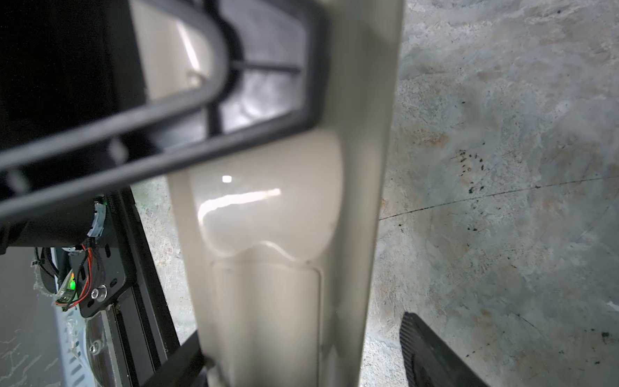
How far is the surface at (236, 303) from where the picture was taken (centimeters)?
About 5.3 cm

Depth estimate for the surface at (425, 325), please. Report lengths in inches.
About 3.4 in

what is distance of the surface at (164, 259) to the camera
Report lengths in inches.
About 9.6 in

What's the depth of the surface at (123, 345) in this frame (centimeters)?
About 23.6 cm

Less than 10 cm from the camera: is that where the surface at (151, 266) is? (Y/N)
N

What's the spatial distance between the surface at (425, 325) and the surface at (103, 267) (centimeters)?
About 31.6 cm

